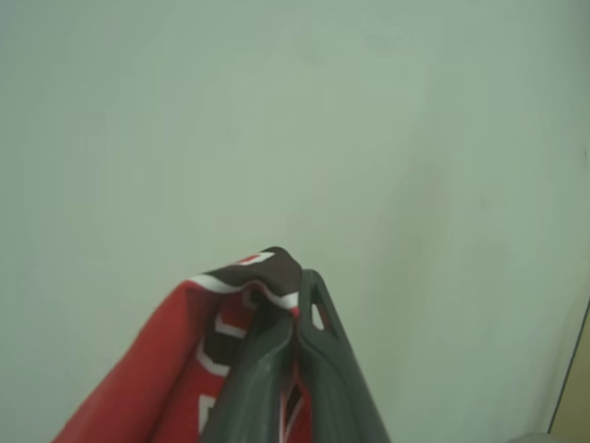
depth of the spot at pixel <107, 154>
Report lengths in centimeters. The spot at pixel <107, 154> sits 40 centimeters from the camera.
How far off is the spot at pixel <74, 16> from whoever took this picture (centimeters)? In this image, the depth of the spot at pixel <74, 16> is roughly 37 centimeters.
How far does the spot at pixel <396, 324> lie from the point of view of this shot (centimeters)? The estimated depth of the spot at pixel <396, 324> from the camera is 79 centimeters.
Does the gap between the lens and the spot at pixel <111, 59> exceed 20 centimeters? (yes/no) Yes
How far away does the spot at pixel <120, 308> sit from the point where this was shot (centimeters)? The camera is separated from the spot at pixel <120, 308> by 43 centimeters.
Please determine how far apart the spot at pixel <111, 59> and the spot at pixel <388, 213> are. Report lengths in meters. The distance of the spot at pixel <111, 59> from the spot at pixel <388, 213> is about 0.50 meters.
